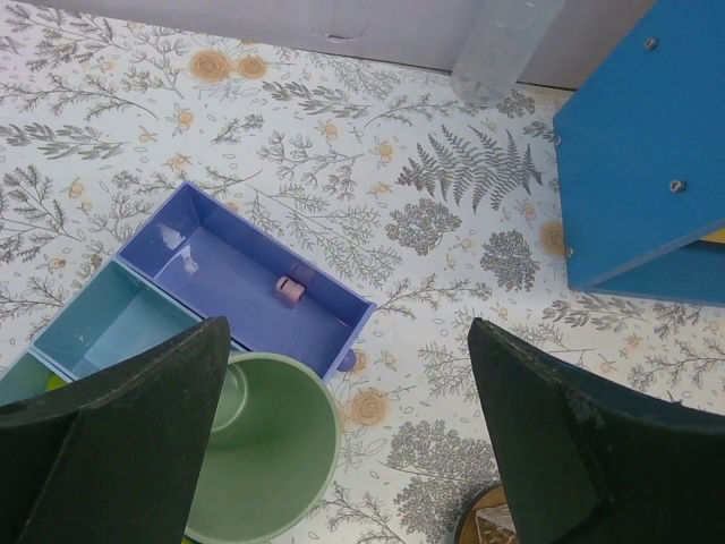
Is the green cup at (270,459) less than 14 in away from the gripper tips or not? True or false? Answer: True.
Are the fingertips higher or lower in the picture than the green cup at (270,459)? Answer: Higher.
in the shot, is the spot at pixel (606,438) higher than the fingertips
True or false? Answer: False.
